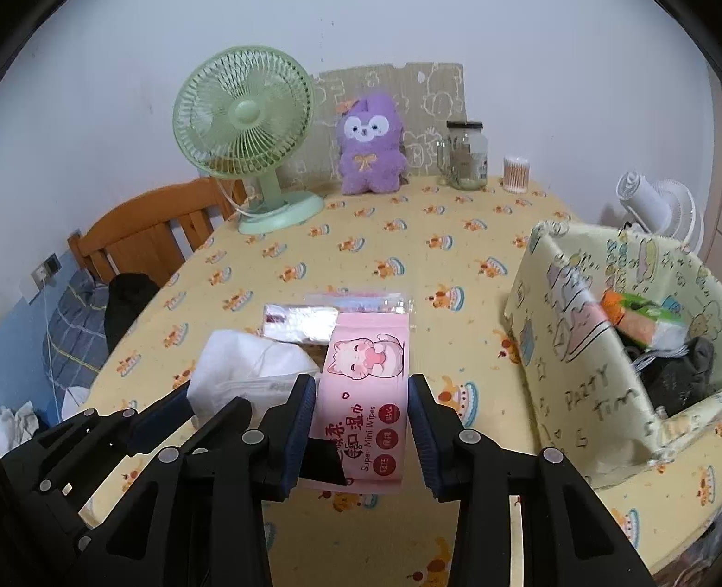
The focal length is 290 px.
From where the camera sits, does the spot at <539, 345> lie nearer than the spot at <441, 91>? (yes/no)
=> yes
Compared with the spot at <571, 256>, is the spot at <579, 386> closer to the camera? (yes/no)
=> yes
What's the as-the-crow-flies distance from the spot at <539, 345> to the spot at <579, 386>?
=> 5.3 cm
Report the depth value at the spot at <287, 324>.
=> 16.7 cm
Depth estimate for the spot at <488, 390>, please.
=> 18.1 cm
